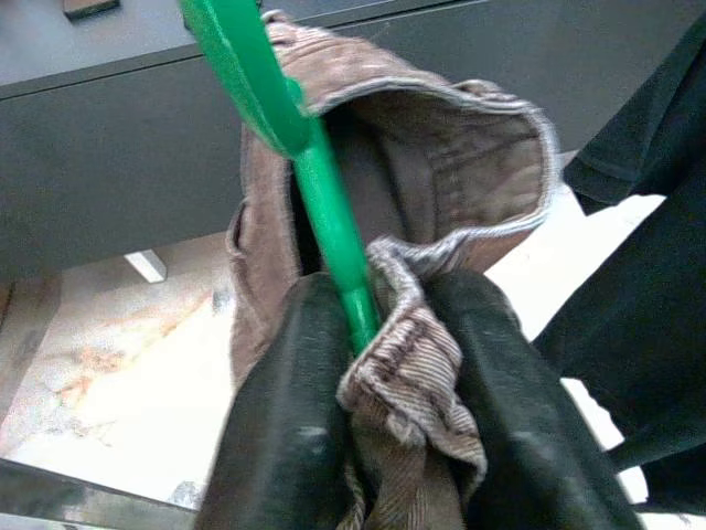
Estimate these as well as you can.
How far does pixel (134, 498) lie from the point of view of this shot in millimetres?
281 mm

Please report the distance between the lens and pixel (114, 325). Use millimetres.
922 mm

Compute the depth of pixel (10, 366) in camera coordinates. Use millimetres.
893 mm

